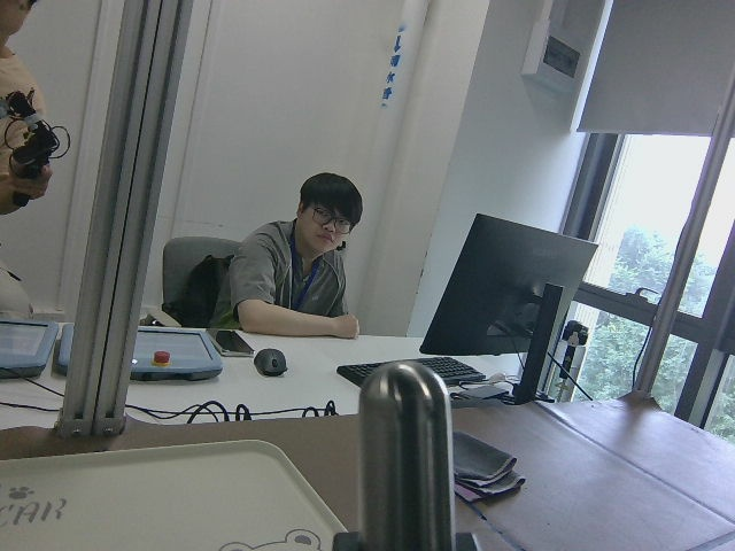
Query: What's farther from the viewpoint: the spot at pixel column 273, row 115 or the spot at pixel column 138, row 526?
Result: the spot at pixel column 273, row 115
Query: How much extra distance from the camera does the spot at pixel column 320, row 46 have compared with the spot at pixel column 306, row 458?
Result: The spot at pixel column 320, row 46 is 1994 millimeters farther back.
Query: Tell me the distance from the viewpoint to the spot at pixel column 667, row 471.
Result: Depth: 894 millimeters.
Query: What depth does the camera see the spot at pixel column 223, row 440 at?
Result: It's about 664 millimeters away.
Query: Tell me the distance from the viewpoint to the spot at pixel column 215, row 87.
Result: Roughly 2450 millimeters.
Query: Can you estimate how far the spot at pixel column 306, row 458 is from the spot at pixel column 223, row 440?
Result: 105 millimeters
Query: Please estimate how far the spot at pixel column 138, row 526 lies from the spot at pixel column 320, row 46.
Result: Close to 2580 millimeters.
